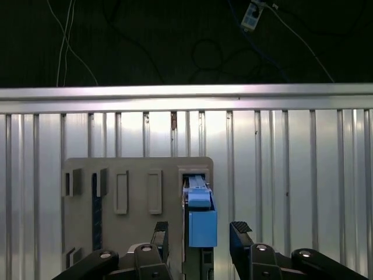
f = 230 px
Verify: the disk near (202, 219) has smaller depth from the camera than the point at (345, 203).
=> yes
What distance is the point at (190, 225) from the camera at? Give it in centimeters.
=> 16.8
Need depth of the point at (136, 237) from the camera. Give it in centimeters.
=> 31.7
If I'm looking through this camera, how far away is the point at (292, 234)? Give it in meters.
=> 0.324
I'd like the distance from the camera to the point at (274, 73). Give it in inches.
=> 45.3
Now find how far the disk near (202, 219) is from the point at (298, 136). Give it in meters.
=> 0.227
